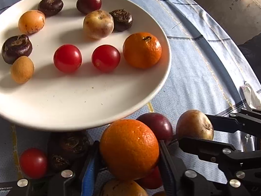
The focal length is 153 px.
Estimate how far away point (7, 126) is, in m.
0.122
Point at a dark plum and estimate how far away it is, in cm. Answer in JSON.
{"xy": [156, 123], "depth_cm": 13.7}
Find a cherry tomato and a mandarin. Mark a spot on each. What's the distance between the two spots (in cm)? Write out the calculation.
Cherry tomato: pixel (33, 162), depth ≈ 10.1 cm
Mandarin: pixel (142, 50), depth ≈ 15.7 cm
Offset across the image ≈ 14.2 cm
Depth offset = 15.7 - 10.1 = 5.6 cm
Distance = sqrt(offset across the image^2 + depth offset^2) = sqrt(14.2^2 + 5.6^2) = 15.3 cm
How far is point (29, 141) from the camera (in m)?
0.125
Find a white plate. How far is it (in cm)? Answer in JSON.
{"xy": [61, 107], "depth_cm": 13.7}
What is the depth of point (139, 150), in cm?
9.4
